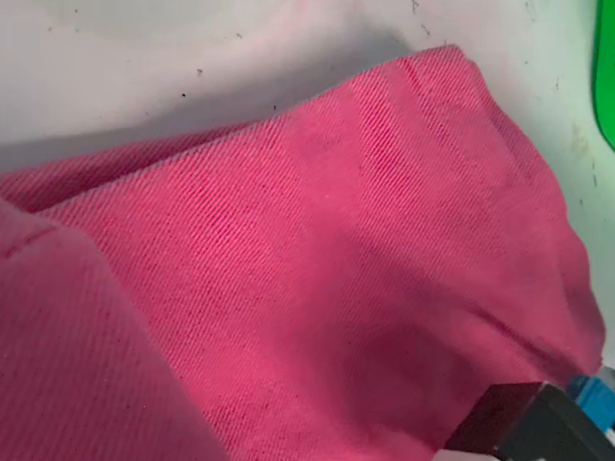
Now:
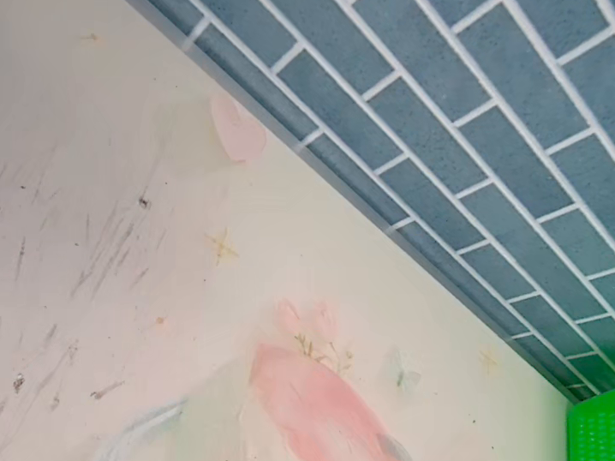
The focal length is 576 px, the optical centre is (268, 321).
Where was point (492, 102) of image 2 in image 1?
out of view
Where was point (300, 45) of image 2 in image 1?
out of view
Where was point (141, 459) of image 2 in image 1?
out of view
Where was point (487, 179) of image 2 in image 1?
out of view
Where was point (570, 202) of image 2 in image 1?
out of view
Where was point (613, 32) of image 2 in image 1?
out of view
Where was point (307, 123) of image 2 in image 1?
out of view
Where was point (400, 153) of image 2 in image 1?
out of view
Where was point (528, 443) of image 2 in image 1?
out of view
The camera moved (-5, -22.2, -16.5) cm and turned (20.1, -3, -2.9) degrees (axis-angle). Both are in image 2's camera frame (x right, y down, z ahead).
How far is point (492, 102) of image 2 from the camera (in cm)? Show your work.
Same point in image 1: out of view, so can't triangulate
Depth ≈ 43.6 cm
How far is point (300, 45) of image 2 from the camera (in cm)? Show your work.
Same point in image 1: out of view, so can't triangulate
Depth ≈ 43.9 cm
